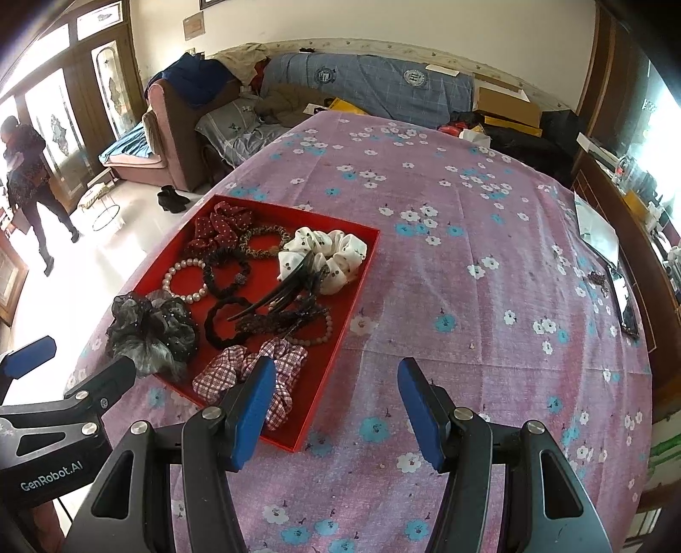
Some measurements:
Okay, how far behind pixel column 390, row 373 does pixel column 418, row 85 sit?
88.0 centimetres

How far into the scene is pixel column 286, row 252, counting from the camera?
26.9 centimetres

Pixel column 462, row 372 is how far from pixel column 310, row 286?
16.9 centimetres

What distance separates pixel column 462, row 372 from the camera?
22.9 centimetres

